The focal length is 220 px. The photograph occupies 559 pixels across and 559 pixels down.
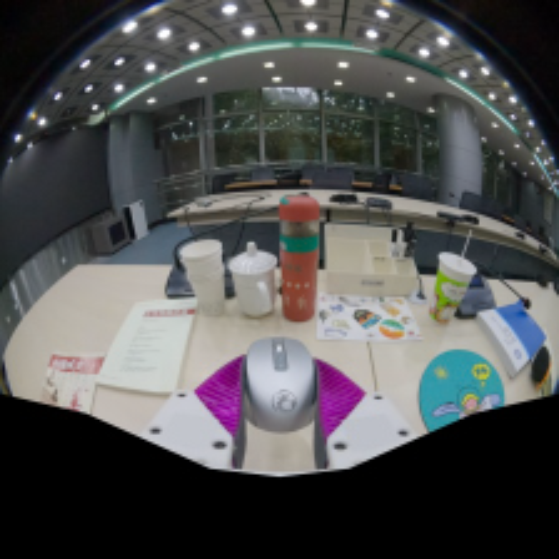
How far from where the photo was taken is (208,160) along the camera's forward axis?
4.39 metres

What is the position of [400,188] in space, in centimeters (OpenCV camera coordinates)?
(191.9, -143.8, 287.2)

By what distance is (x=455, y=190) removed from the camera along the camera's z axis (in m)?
2.63

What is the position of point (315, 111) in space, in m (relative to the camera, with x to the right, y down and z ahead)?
(0.805, -3.772, 3.771)

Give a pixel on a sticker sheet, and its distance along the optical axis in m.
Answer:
(370, 318), 0.407 m

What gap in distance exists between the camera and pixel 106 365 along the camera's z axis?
28.0cm

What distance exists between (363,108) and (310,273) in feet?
17.91

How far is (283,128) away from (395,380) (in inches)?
203.55

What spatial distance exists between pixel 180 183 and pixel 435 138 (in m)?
6.67

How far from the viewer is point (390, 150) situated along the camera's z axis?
410.3cm

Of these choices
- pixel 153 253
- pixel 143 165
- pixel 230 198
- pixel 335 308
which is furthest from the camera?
pixel 143 165

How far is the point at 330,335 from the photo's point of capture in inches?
14.74

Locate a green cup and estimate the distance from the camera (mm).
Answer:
(452, 285), 307 mm

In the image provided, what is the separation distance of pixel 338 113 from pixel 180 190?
4148 millimetres

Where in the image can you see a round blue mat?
(460, 388)

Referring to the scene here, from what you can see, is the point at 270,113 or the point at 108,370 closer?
the point at 108,370

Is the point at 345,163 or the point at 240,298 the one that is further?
the point at 345,163

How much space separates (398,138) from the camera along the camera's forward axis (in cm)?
388.9

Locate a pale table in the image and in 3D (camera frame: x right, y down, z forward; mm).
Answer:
(375,363), at (155, 136, 311)

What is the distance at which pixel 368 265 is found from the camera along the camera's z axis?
18.90 inches

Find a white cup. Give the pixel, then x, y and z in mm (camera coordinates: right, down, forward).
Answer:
[203,268], at (-138, -19, 377)

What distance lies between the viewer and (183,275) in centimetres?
51.9

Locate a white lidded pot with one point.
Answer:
[253,280]
